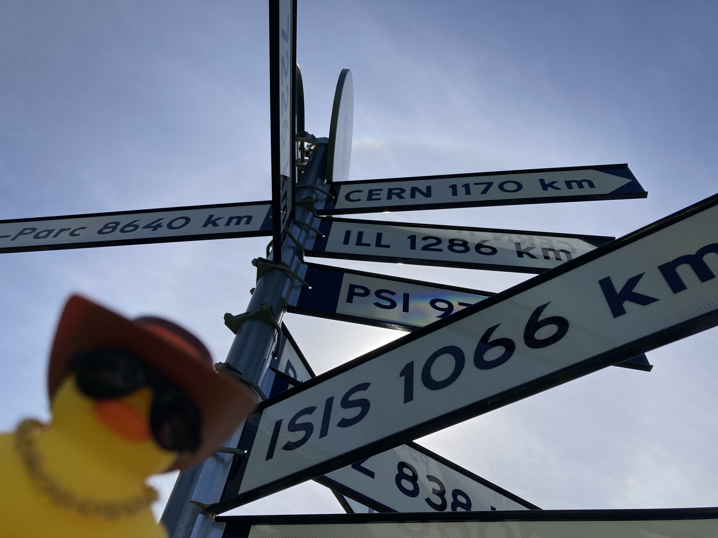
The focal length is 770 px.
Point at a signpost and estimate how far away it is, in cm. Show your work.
Pixel: (485, 190)
Opposite edges: (327, 202), (637, 181)
Size in the image = sqrt((637 - 327)**2 + (202 - 181)**2) = 311 px
Real size ~ 87.8 cm
Depth = focal length * real size / size in the image = 770 * 87.8 / 311 = 217.4 cm
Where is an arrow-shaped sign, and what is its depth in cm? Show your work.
Pixel: (387, 300)
Opposite edges: (292, 295), (645, 358)
Size in the image = sqrt((645 - 292)**2 + (358 - 295)**2) = 359 px
Real size ~ 82.2 cm
Depth = focal length * real size / size in the image = 770 * 82.2 / 359 = 176.3 cm
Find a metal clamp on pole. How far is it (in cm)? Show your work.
Pixel: (253, 313)
Opposite edges: (225, 321), (273, 316)
Size in the image = sqrt((273 - 225)**2 + (321 - 316)**2) = 48 px
Real size ~ 9.7 cm
Depth = focal length * real size / size in the image = 770 * 9.7 / 48 = 155.6 cm
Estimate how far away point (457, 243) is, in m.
2.024
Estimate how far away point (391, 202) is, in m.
2.183
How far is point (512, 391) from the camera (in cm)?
105.6
